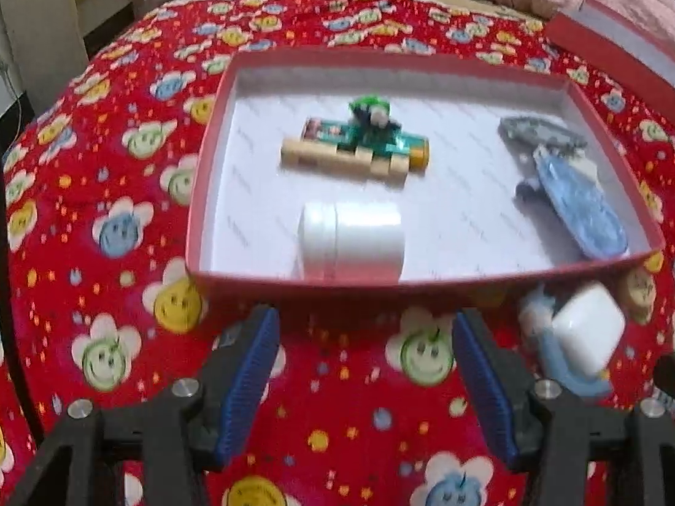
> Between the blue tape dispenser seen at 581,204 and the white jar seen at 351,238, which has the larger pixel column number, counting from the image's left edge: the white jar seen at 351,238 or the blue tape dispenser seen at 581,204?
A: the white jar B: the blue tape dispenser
B
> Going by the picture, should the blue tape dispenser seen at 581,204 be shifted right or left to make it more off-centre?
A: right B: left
A
